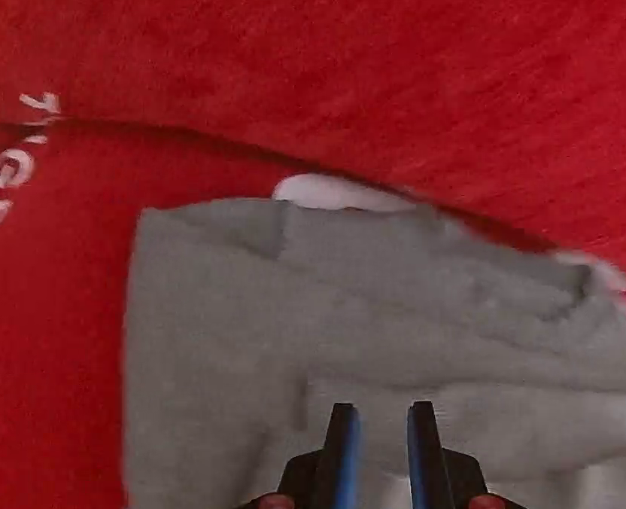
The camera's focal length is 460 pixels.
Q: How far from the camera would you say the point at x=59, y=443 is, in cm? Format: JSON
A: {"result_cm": 19.3}
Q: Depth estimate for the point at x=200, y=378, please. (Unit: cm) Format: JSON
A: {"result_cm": 21.9}
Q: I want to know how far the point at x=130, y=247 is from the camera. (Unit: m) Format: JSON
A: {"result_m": 0.254}
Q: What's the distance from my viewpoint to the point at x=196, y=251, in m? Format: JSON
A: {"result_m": 0.248}
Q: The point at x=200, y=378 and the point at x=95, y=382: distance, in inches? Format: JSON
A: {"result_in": 2.2}
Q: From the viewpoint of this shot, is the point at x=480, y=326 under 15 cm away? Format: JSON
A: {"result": false}
